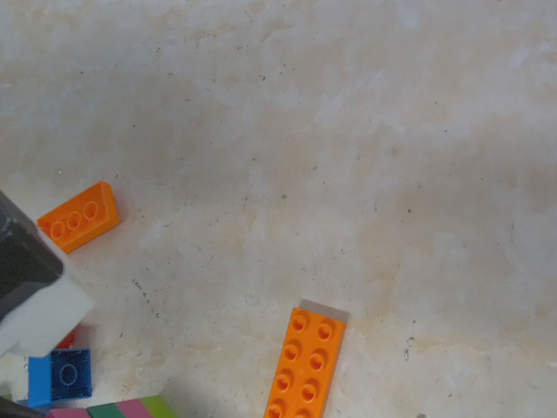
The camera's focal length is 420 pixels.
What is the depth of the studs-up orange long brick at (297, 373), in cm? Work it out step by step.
True span ≈ 3.2 cm
Opposite edges: (276, 368), (330, 382)
Span in the image = √((330 - 276)² + (382 - 368)²) = 56 px
Depth = focal length · true span / span in the image = 420 · 3.2 / 56 = 24.0 cm
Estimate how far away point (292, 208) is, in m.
0.269
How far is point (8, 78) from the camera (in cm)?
38.2
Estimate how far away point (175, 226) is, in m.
0.294
